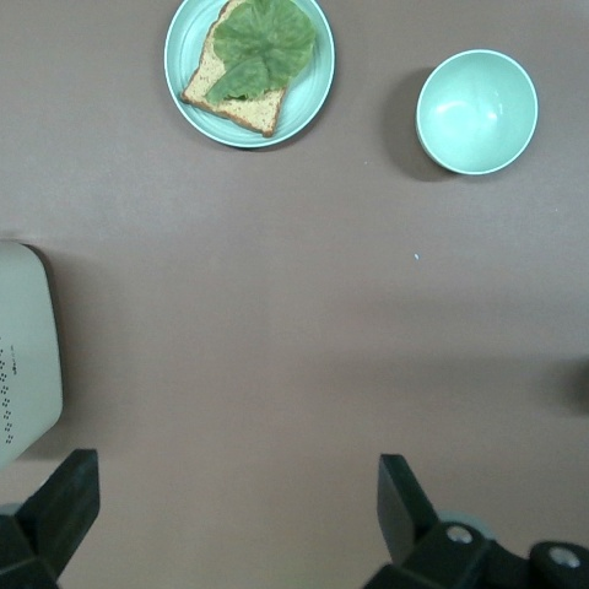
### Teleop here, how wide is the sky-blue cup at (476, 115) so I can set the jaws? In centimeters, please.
about 13.3 cm

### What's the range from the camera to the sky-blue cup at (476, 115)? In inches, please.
about 22.2 in

